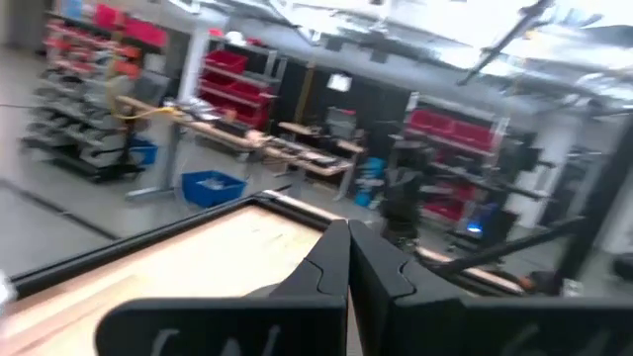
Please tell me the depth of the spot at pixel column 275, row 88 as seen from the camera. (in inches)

196.4 inches

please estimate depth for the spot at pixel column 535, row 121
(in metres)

4.251 metres

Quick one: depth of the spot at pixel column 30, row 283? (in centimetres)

34.5 centimetres

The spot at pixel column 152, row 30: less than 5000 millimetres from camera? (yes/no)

Yes

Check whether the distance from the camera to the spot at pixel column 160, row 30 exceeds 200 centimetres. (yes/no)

Yes

